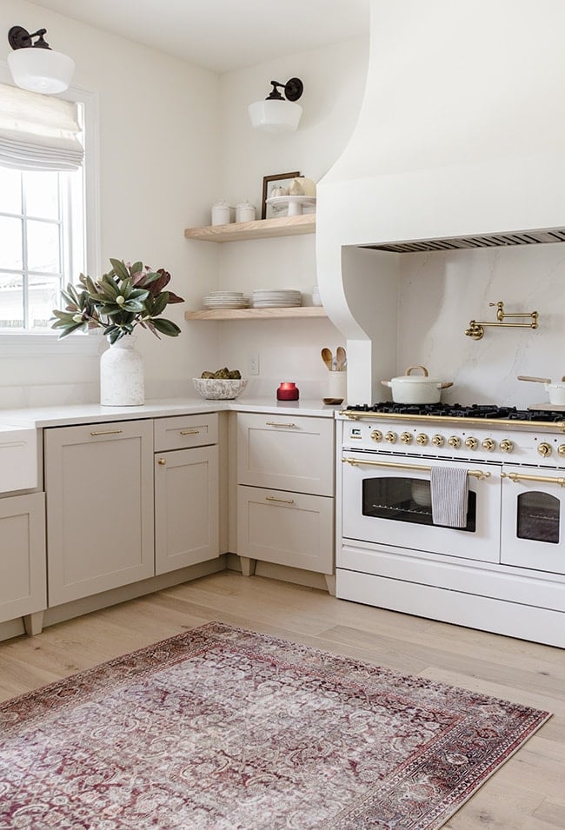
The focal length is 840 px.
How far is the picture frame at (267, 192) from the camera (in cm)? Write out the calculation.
Edge pixels: (299, 171), (261, 218)
Physical size ≈ 32.4 cm
Apparent size = √((299 − 261)² + (218 − 171)²) = 60 px
Distance from the camera = focal length × physical size ÷ apparent size = 840 × 32.4 ÷ 60 = 453.6 cm
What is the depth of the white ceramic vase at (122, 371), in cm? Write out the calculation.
Edge pixels: (126, 335), (125, 407)
Physical size ≈ 32.3 cm
Apparent size = √((126 − 125)² + (407 − 335)²) = 72 px
Distance from the camera = focal length × physical size ÷ apparent size = 840 × 32.3 ÷ 72 = 376.8 cm
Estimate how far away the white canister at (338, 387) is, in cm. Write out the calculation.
Edge pixels: (337, 371), (337, 398)
Physical size ≈ 13.2 cm
Apparent size = 398 − 371 = 27 px
Distance from the camera = focal length × physical size ÷ apparent size = 840 × 13.2 ÷ 27 = 410.7 cm
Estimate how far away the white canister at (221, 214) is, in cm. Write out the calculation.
Edge pixels: (221, 201), (221, 226)
Physical size ≈ 13.2 cm
Apparent size = 226 − 201 = 25 px
Distance from the camera = focal length × physical size ÷ apparent size = 840 × 13.2 ÷ 25 = 443.5 cm
